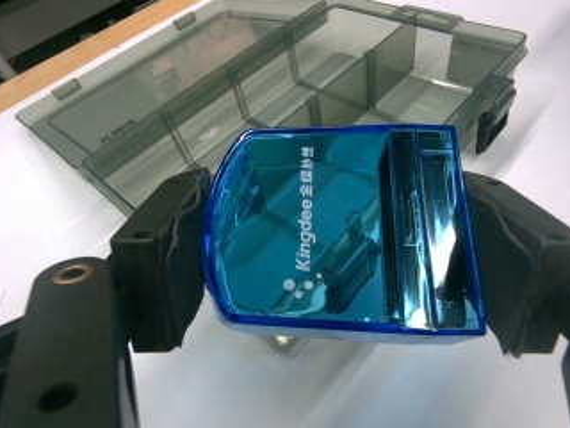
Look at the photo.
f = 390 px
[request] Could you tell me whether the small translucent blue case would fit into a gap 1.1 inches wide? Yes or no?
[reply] No
